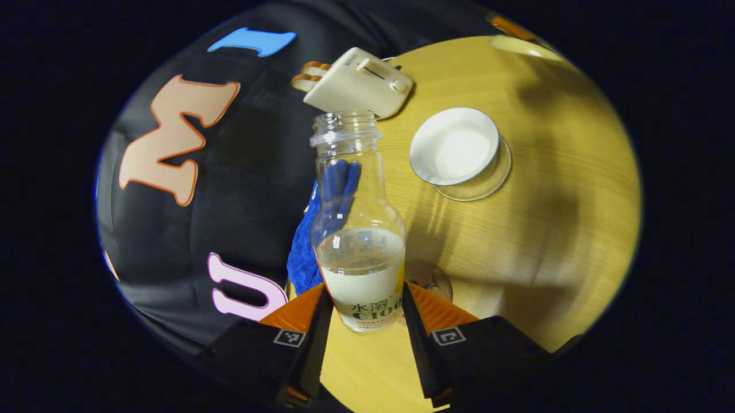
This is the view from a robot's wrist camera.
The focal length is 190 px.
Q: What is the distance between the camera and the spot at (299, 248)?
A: Approx. 38.4 cm.
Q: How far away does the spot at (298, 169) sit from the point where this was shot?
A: Approx. 45.8 cm.
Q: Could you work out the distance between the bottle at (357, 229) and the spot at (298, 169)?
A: Approx. 43.1 cm.
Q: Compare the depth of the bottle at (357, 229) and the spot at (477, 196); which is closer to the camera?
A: The bottle at (357, 229).
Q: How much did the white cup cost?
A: The photo doesn't show what the cup cost, so I can't tell.
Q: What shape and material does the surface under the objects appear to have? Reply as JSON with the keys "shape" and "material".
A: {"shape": "round", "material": "wood"}
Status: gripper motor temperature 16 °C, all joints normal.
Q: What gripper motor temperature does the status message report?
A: 16 °C
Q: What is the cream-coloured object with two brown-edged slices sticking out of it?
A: It looks like a toy toaster with slices of bread.
